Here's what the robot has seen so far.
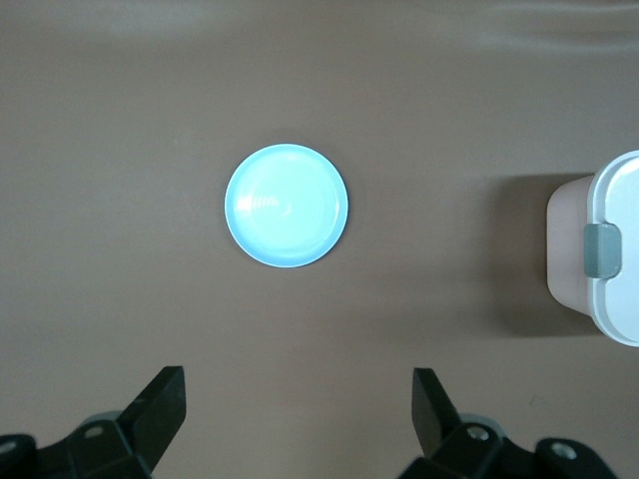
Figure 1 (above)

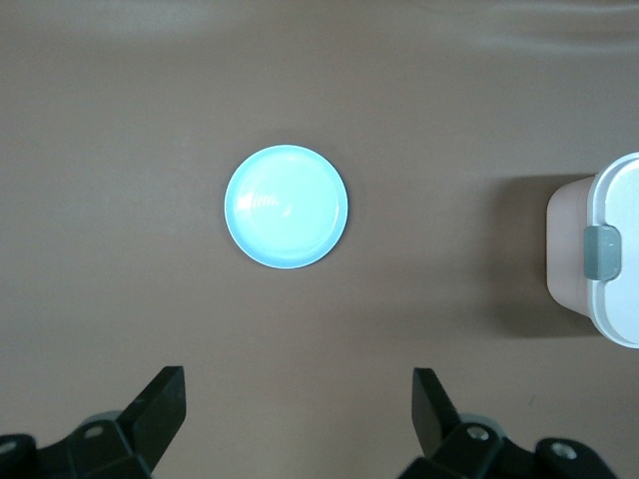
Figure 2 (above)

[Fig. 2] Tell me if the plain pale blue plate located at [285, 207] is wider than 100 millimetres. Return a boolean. true
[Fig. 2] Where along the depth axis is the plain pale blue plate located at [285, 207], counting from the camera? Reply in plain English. I'd estimate 597 millimetres.
